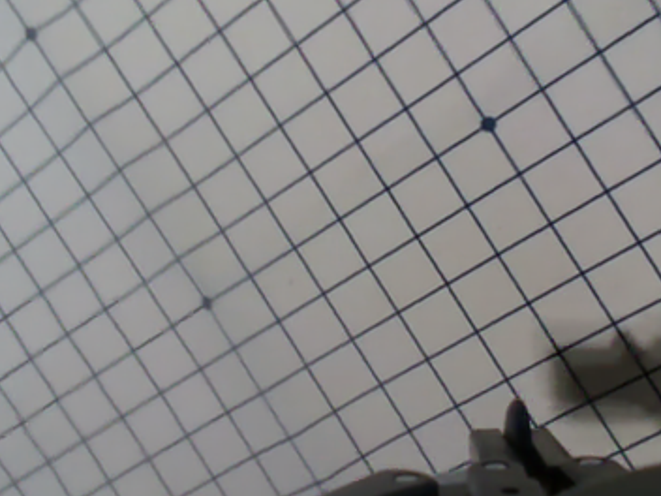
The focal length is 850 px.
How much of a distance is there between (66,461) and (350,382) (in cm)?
14.8

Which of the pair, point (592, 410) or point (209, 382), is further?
point (209, 382)

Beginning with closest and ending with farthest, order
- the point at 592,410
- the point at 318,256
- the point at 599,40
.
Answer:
the point at 599,40 < the point at 592,410 < the point at 318,256

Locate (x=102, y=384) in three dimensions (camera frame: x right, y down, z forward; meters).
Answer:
(-0.104, 0.062, 0.394)

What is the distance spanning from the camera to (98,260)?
0.38 metres

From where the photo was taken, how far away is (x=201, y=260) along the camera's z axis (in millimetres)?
369

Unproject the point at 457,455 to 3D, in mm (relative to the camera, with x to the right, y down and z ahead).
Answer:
(52, 86, 348)

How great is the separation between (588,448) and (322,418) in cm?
11.1

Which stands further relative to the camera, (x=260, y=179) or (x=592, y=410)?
(x=260, y=179)

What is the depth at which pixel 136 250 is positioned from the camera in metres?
0.38

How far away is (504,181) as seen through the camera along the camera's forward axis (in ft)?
1.06

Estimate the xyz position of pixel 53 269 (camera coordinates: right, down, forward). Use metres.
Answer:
(-0.125, 0.010, 0.392)

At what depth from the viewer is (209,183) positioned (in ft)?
1.19

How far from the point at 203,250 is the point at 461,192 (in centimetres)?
11.4

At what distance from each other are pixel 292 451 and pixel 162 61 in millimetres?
175

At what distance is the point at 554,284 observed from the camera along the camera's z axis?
0.33 meters

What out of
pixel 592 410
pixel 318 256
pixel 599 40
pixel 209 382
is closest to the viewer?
pixel 599 40

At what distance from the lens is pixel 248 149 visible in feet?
1.16

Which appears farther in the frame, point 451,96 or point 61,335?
point 61,335

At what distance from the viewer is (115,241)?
0.38 meters

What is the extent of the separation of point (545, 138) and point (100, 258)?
200mm

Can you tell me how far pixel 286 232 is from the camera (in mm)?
355

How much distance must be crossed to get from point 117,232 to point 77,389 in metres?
0.08
